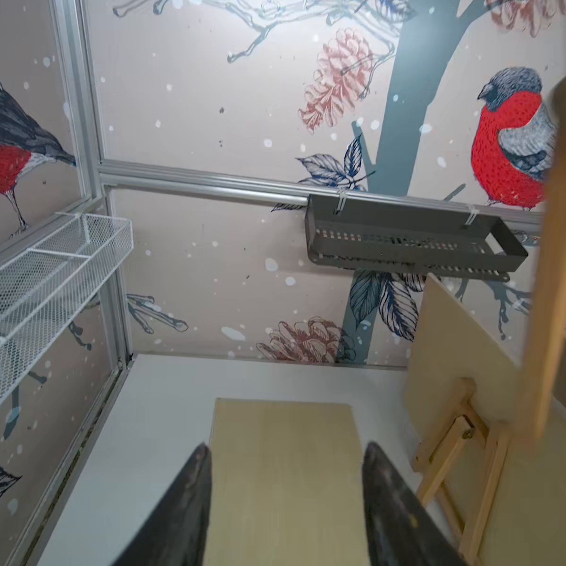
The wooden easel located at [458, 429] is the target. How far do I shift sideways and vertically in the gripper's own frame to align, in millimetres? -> Go 238 millimetres right and 283 millimetres down.
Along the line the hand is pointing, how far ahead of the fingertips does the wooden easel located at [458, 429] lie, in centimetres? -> I'd say 23.7 centimetres.
